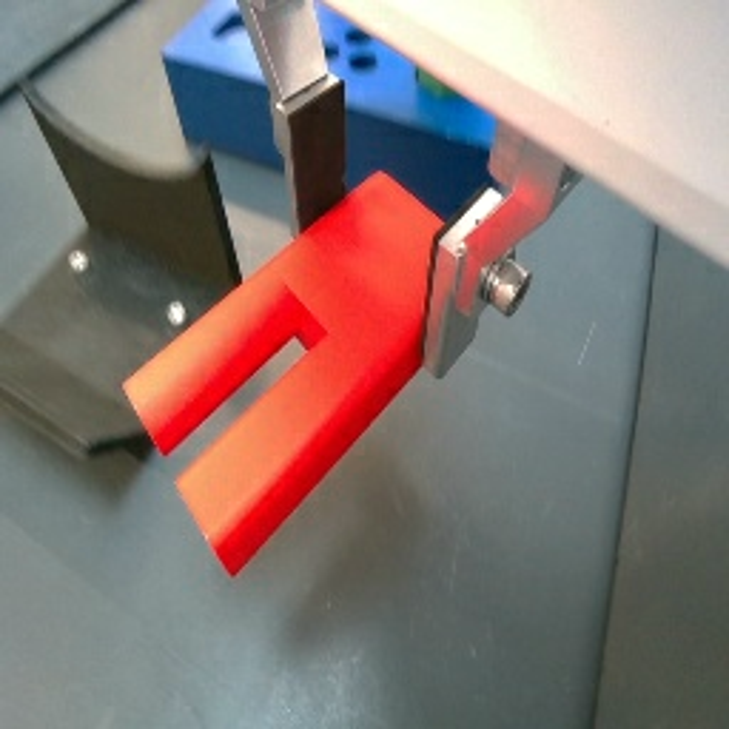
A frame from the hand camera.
Q1. How much farther from the viewer is the spot at (21, 334) than the spot at (351, 670) (centimetres)?
A1. 7.3

Q2. Say the depth of the spot at (38, 514). Answer in centimetres.
A2. 20.5

Q3. What's the camera depth reading for the spot at (240, 354) (centimetres)?
A3. 14.6

Q4. I'm wondering how far the spot at (240, 354) is from the spot at (38, 514). Answer in centimetres.
A4. 13.7

Q5. I want to know how far the spot at (471, 676) is from the camera. Answer in centimetres.
A5. 16.9

Q6. Tell me the distance from the viewpoint to the spot at (75, 266). Answer in centimetres.
A6. 25.9

